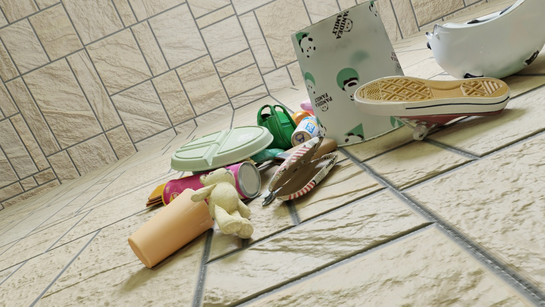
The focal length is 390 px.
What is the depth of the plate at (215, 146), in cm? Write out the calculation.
Opposite edges: (171, 166), (272, 135)
Physical size parallel to the image plane ~ 23.0 cm
Size in pixels = sqrt((272 - 171)**2 + (166 - 135)**2) = 106 px
Distance from the camera = focal length * physical size / size in pixels = 390 * 23.0 / 106 = 84.6 cm
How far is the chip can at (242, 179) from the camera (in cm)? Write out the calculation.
Opposite edges: (164, 186), (260, 179)
Physical size parallel to the image plane ~ 19.3 cm
Size in pixels = sqrt((260 - 164)**2 + (186 - 179)**2) = 96 px
Distance from the camera = focal length * physical size / size in pixels = 390 * 19.3 / 96 = 78.4 cm
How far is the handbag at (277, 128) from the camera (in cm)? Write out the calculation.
Opposite edges: (277, 104), (277, 148)
Physical size parallel to the image plane ~ 10.9 cm
Size in pixels = 148 - 104 = 44 px
Distance from the camera = focal length * physical size / size in pixels = 390 * 10.9 / 44 = 96.6 cm
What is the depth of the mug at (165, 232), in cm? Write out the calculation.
Opposite edges: (138, 258), (205, 202)
Physical size parallel to the image plane ~ 14.2 cm
Size in pixels = sqrt((205 - 138)**2 + (258 - 202)**2) = 87 px
Distance from the camera = focal length * physical size / size in pixels = 390 * 14.2 / 87 = 63.7 cm
